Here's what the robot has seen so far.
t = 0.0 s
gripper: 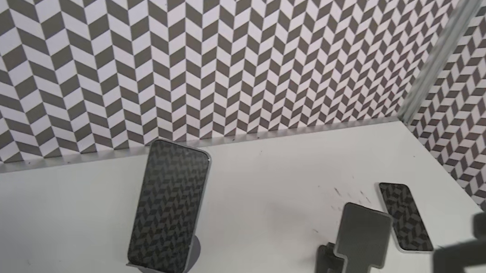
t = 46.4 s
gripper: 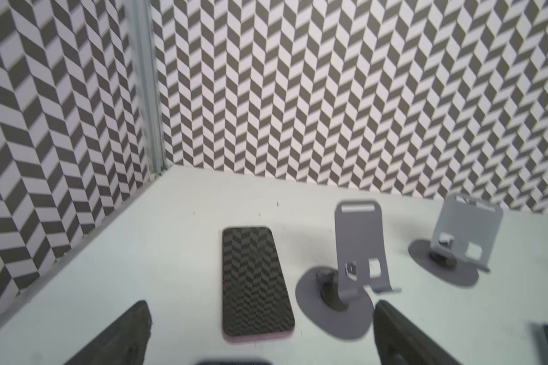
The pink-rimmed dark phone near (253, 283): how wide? 74 mm
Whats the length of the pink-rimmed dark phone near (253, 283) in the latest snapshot 143 mm
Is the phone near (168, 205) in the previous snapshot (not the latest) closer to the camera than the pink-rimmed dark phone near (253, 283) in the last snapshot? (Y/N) N
